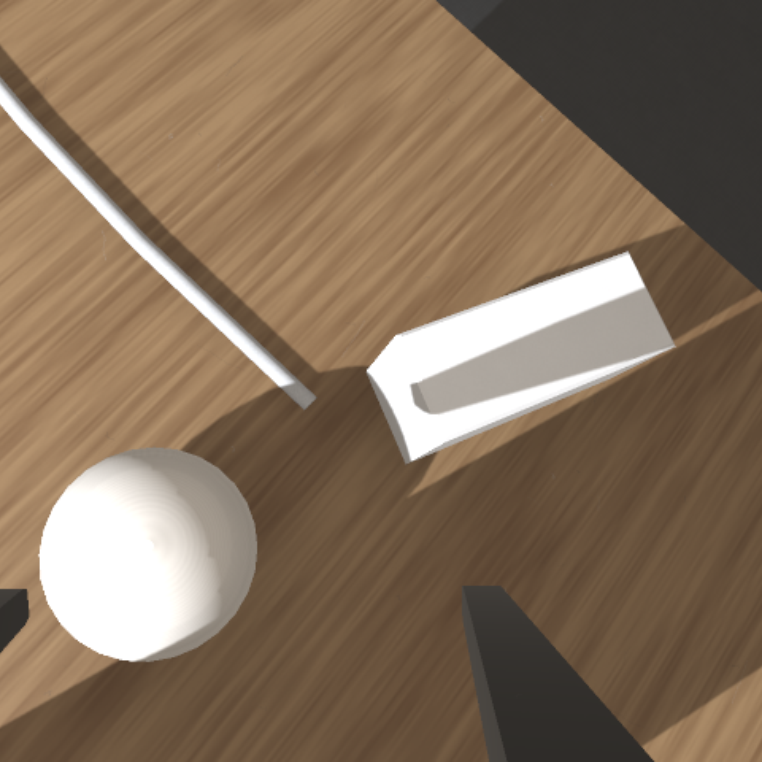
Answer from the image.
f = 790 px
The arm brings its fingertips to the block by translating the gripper 6.5 centimeters to the right, 3.1 centimeters up and 10.3 centimeters forward.
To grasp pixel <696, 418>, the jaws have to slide right.
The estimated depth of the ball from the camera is 18.9 centimeters.
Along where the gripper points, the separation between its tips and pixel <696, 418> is 16.0 centimeters.
